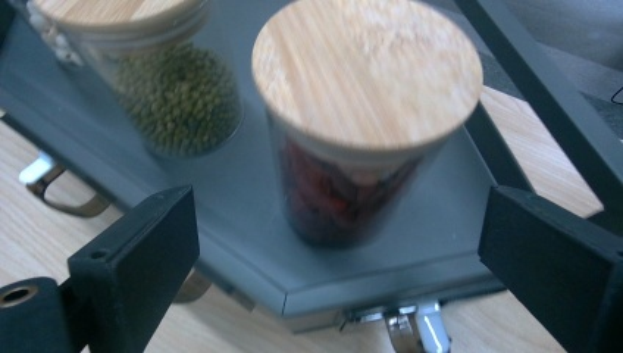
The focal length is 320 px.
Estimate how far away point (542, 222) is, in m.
0.072
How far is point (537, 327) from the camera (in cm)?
24.1
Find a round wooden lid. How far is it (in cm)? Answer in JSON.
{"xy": [105, 16], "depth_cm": 11.2}
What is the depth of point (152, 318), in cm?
7.0
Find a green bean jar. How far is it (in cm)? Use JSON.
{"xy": [150, 43], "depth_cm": 12.3}
